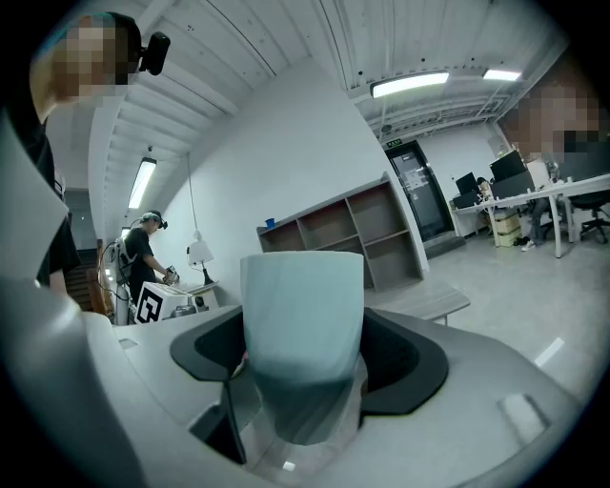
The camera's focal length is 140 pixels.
which farther the point at (434, 280) vs the point at (425, 200): the point at (425, 200)
the point at (313, 345) compared to the point at (340, 119), nearer: the point at (313, 345)
the point at (420, 221) observed depth: 110 inches
